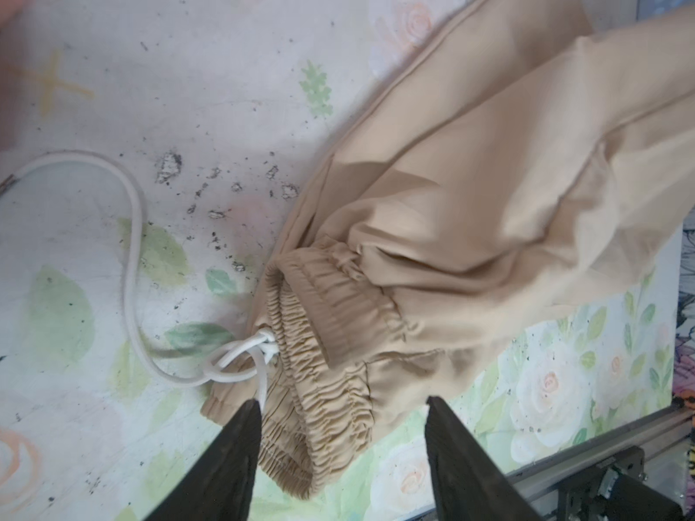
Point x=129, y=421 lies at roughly 16.3 centimeters from the camera.
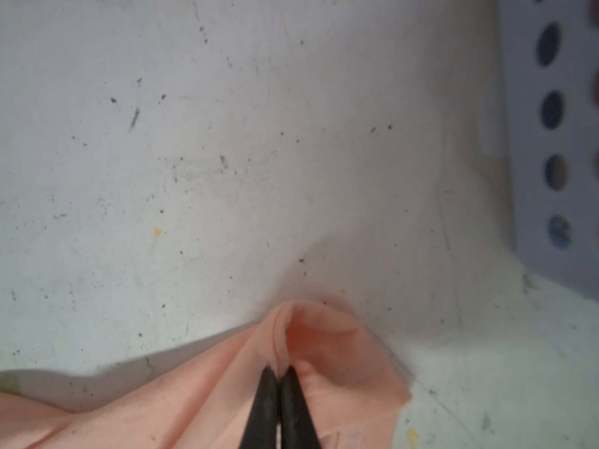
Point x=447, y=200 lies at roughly 9.7 centimeters from the camera.
